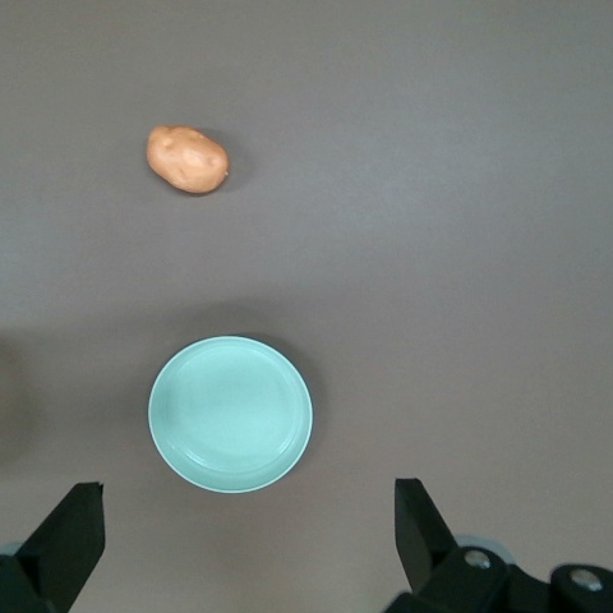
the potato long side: 9.2 cm
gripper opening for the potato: 6.3 cm
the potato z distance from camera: 52.8 cm
